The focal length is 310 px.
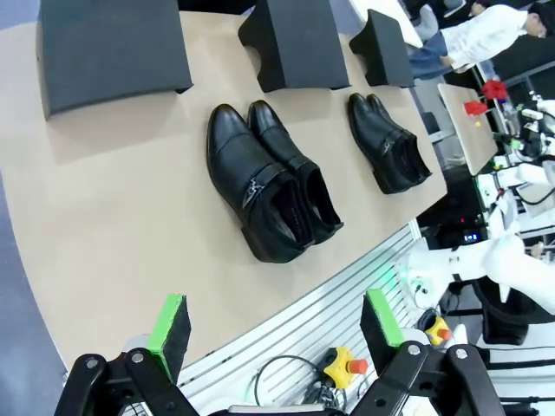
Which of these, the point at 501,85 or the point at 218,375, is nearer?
the point at 218,375

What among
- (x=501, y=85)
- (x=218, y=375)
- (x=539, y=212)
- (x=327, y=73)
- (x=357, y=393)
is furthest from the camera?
(x=501, y=85)

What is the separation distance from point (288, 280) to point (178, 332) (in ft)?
1.373

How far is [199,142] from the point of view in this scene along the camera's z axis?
0.488 m

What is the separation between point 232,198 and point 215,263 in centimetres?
10.3

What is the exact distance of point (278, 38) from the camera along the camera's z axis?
1.750 feet

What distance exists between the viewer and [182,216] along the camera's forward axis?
44.8cm

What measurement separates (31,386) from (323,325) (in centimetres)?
108.0

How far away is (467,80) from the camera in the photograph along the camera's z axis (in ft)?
11.174

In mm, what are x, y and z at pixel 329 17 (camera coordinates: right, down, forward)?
(124, -455, 630)

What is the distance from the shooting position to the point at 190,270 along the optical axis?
1.437ft

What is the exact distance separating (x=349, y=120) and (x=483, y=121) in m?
2.108

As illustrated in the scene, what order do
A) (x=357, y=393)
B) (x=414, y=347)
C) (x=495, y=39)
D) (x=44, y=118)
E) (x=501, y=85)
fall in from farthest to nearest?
(x=501, y=85) > (x=495, y=39) > (x=357, y=393) > (x=44, y=118) > (x=414, y=347)

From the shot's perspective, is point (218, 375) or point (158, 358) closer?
point (158, 358)

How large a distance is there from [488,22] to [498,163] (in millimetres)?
1197

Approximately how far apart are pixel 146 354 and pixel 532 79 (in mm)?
4612

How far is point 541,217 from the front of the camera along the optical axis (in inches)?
95.68

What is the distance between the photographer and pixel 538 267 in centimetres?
63.6

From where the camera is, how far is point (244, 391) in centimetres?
57.5

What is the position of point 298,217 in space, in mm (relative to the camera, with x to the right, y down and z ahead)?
(33, 6, 471)

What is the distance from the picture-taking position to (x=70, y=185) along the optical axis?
35.5cm

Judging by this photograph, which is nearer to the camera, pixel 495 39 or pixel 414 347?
pixel 414 347

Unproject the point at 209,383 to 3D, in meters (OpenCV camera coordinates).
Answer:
(-0.131, 0.333, 0.543)
